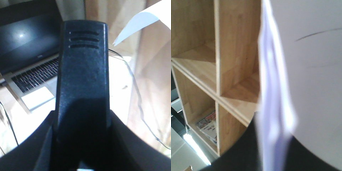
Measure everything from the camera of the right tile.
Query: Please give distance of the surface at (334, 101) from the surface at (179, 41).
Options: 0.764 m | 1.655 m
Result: 0.764 m
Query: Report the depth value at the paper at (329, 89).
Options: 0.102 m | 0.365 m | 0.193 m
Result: 0.193 m
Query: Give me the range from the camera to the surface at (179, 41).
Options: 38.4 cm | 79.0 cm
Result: 79.0 cm
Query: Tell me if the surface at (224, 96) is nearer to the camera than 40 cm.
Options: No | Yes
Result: No
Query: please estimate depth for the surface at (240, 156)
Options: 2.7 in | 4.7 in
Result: 2.7 in
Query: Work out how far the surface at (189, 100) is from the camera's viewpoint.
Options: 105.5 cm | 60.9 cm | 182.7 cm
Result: 105.5 cm
